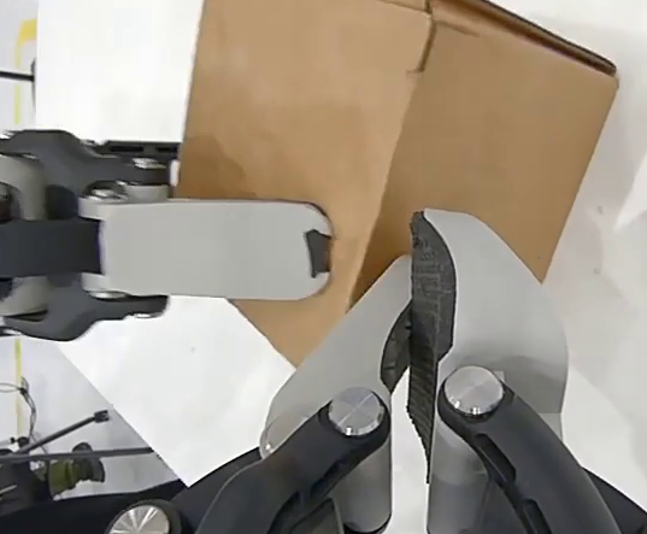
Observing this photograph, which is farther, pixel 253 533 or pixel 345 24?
pixel 345 24

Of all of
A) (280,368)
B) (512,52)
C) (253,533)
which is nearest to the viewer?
(253,533)

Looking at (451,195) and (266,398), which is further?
(266,398)

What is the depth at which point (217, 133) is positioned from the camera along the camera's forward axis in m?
0.16

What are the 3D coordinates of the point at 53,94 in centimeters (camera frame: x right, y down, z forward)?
(-22.4, -14.1, 51.2)

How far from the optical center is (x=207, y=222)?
5.08 inches

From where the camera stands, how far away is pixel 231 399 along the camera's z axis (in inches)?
12.64

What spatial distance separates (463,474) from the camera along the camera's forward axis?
0.08 metres

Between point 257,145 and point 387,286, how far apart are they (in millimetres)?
52

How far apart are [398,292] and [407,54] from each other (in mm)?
45

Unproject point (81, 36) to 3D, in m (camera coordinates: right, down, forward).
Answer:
(-0.183, -0.171, 0.458)

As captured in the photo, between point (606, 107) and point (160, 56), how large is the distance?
287 mm

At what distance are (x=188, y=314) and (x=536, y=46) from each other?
27.5 cm

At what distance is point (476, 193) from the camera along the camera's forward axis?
130mm

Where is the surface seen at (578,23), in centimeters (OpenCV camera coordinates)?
(7.0, -6.9, 15.1)

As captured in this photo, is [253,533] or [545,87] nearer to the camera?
[253,533]

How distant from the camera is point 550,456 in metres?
0.07

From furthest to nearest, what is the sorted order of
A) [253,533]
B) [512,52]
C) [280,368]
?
1. [280,368]
2. [512,52]
3. [253,533]

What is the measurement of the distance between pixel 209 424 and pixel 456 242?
10.64 inches

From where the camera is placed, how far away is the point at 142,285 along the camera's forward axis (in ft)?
0.44

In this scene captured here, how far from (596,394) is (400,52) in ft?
0.36

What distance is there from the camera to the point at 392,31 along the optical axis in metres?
0.11

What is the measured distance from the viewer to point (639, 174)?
0.14 metres
